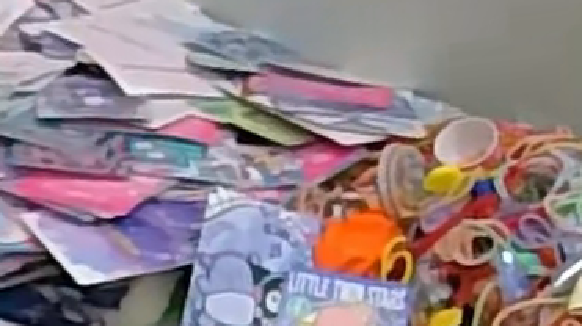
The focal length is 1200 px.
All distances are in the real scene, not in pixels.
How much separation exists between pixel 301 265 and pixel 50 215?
0.129m

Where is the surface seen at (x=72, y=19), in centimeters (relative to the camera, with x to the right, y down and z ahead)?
(-15.5, -10.3, 87.1)

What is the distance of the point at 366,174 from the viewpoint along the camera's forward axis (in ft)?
2.262

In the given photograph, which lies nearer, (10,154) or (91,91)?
(10,154)

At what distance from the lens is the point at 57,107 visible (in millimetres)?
698

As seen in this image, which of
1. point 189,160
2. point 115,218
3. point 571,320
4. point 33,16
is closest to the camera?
point 571,320

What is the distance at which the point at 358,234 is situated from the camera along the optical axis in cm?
62.5

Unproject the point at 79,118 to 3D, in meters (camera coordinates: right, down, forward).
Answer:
(-0.120, -0.025, 0.691)

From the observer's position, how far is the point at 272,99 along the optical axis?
745 mm

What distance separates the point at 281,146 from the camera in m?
0.712

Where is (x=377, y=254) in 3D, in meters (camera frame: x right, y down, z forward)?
(0.045, 0.048, 0.620)

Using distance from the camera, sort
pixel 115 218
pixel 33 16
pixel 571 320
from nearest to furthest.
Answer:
pixel 571 320 < pixel 115 218 < pixel 33 16

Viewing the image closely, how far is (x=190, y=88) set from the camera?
30.69 inches

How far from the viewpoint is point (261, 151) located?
0.714m

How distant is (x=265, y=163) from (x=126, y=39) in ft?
0.662

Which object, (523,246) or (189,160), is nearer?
(523,246)

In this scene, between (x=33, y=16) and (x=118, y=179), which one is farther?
(x=33, y=16)

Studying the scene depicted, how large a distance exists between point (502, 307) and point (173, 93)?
282 mm

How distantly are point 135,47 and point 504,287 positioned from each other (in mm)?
359

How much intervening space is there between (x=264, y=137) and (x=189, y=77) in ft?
0.310

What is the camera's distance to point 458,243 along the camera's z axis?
61.1cm

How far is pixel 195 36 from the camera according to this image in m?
0.873

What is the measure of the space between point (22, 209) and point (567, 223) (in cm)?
27.5
